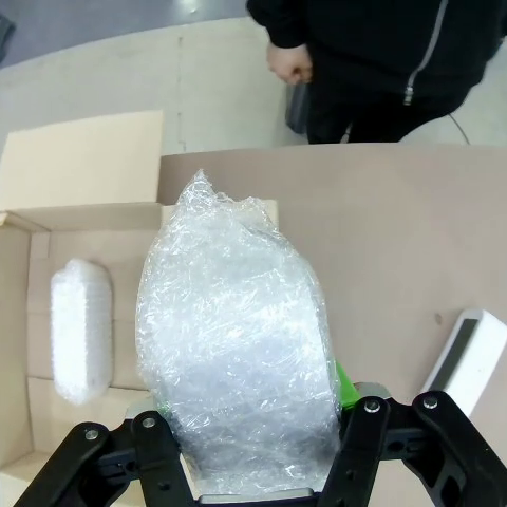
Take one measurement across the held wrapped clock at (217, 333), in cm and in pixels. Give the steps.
Actual size ≈ 5.2 cm
Edges: (136, 339), (327, 325)
Size in pixels = √((327 - 136)² + (339 - 325)²) = 192 px
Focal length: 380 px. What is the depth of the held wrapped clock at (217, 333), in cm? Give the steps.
Depth = focal length · actual size / size in pixels = 380 · 5.2 / 192 = 10.3 cm
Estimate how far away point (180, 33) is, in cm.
156.6
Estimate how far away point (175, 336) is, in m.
0.096
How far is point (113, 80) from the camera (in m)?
1.566
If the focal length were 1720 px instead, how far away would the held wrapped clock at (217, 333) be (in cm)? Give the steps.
Depth = focal length · actual size / size in pixels = 1720 · 5.2 / 192 = 46.6 cm
